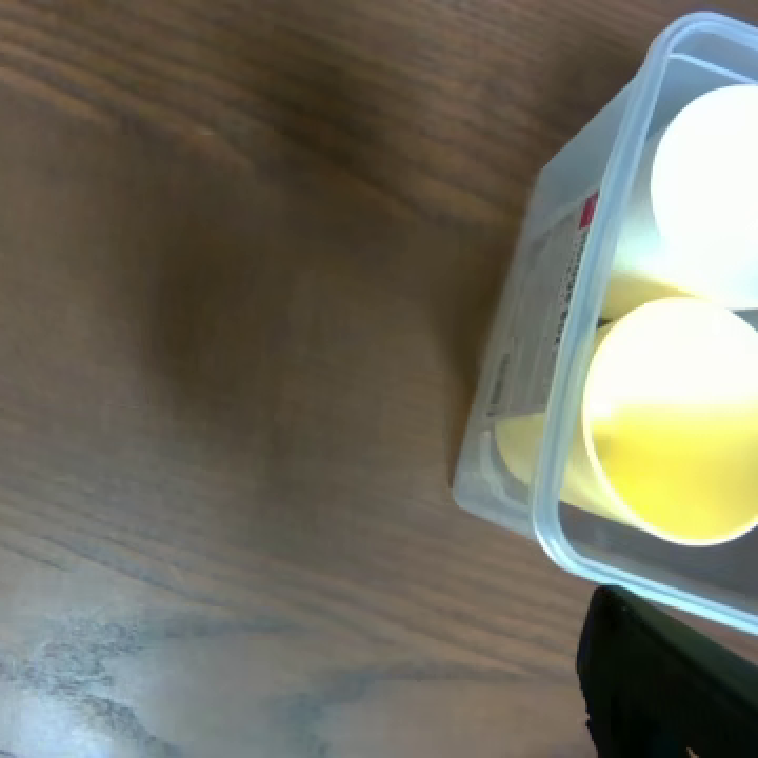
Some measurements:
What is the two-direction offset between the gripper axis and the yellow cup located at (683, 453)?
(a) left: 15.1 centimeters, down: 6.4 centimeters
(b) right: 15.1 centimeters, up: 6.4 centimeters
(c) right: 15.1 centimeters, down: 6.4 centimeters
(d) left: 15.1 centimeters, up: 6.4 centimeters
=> c
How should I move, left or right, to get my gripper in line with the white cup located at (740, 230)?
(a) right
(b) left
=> a
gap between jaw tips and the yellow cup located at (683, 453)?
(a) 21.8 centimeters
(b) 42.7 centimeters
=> a
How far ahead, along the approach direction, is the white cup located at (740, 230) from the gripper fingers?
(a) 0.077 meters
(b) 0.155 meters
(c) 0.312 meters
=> b
